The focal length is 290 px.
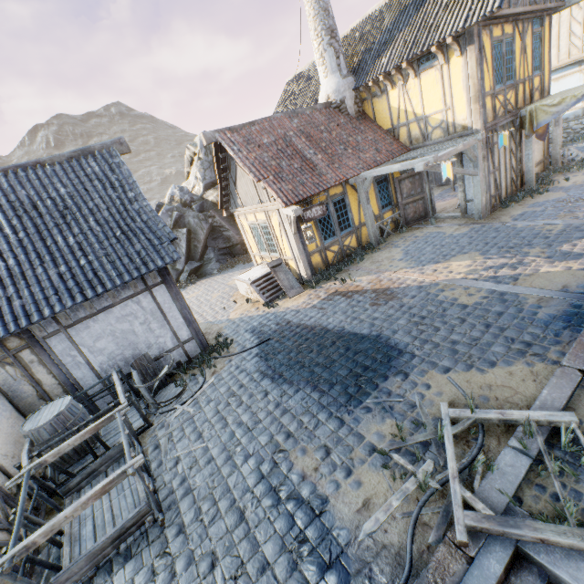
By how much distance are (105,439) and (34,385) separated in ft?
6.60

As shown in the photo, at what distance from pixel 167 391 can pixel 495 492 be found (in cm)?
690

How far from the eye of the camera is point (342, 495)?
12.8ft

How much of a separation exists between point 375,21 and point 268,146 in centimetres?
827

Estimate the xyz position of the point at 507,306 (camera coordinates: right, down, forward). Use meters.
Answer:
(4.54, 0.30, 6.14)

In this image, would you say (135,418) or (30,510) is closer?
(30,510)

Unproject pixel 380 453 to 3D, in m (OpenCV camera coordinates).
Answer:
(1.26, 2.31, 4.17)

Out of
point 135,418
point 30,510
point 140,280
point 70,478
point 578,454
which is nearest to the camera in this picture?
point 578,454

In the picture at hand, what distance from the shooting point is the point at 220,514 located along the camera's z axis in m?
4.21

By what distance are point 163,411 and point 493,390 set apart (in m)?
6.57

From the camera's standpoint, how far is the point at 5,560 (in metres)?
3.44

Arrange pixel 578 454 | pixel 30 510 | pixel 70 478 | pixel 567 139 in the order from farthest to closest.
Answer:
1. pixel 567 139
2. pixel 70 478
3. pixel 30 510
4. pixel 578 454

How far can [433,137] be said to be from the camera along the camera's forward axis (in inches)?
433

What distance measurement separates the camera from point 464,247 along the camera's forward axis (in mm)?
9219

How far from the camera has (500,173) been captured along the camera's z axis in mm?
10906

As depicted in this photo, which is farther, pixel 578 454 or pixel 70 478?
pixel 70 478

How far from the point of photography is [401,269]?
930 centimetres

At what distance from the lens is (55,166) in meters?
7.23

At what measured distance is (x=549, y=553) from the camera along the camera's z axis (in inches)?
111

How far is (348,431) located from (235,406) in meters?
2.52

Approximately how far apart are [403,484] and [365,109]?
13776mm

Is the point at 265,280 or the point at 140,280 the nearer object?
the point at 140,280

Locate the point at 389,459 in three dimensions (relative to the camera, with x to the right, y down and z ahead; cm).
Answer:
(137, 236, 411)
